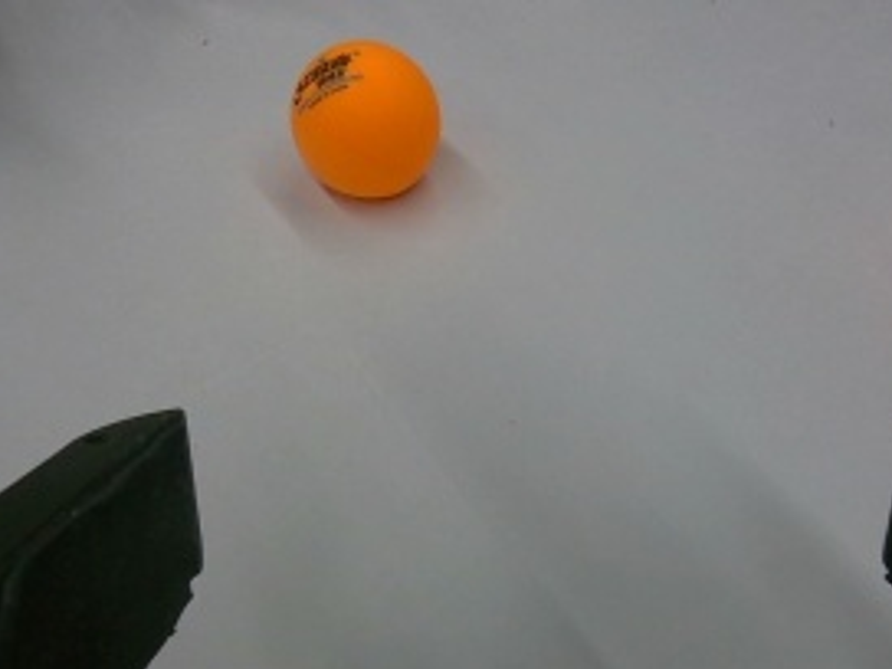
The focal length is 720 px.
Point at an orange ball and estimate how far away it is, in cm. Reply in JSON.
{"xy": [362, 109], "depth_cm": 17.3}
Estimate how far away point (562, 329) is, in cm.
18.1
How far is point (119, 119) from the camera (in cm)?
21.6
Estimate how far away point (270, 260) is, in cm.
18.7
